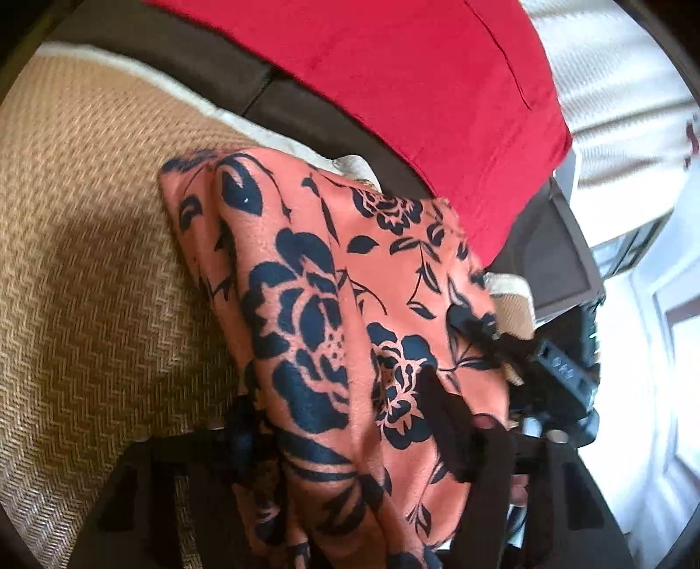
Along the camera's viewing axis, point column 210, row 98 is 229 mm out.
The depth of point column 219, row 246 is 79 mm.
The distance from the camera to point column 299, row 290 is 76 mm.
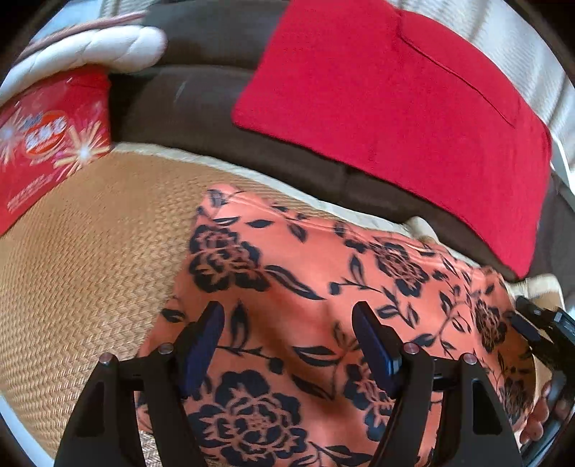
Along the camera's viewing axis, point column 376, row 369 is 78 mm out.
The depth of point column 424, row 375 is 56 mm.
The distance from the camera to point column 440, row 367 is 63 mm.
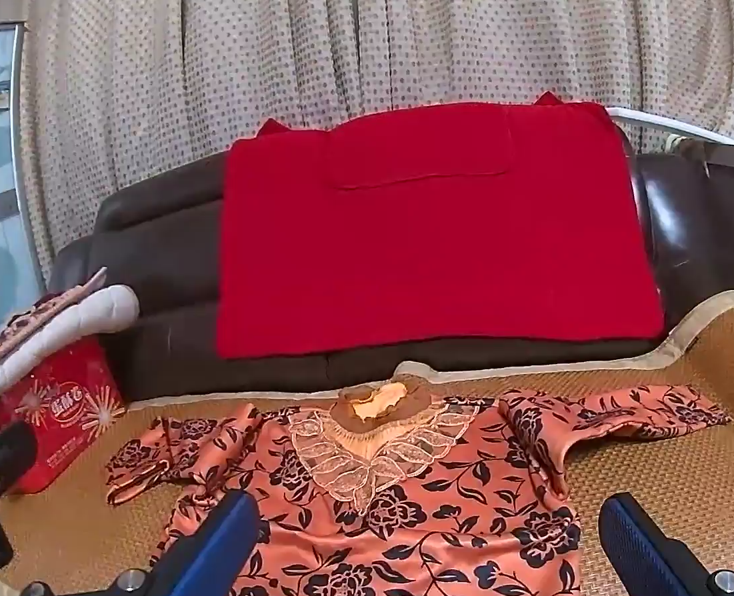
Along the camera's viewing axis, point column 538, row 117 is 787 mm out.
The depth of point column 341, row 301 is 806 mm.
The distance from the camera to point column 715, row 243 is 672 mm.
